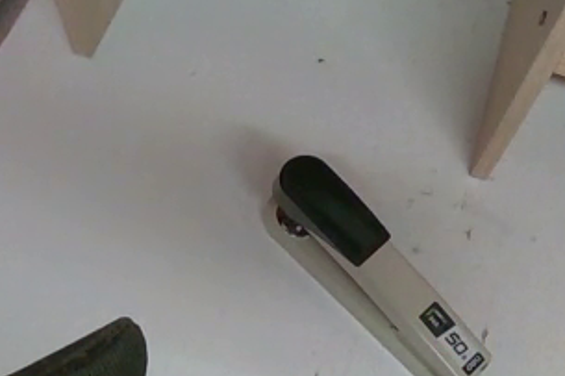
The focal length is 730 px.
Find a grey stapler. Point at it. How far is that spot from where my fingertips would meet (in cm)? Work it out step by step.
Where the fingertips would meet: at (369, 335), depth ~ 14.9 cm
Grey stapler: at (317, 219), depth ~ 36.5 cm
Forward = object depth - fingertip depth = 36.5 - 14.9 = 21.6 cm
Right of the fingertips ~ -2.9 cm
Down from the fingertips ~ -3.2 cm
Total distance = sqrt(forward**2 + right**2 + down**2) = sqrt(21.6**2 + (-2.9)**2 + (-3.2)**2) = 22.0 cm
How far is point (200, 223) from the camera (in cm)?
41.3
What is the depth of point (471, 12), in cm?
50.1
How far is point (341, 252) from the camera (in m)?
0.367
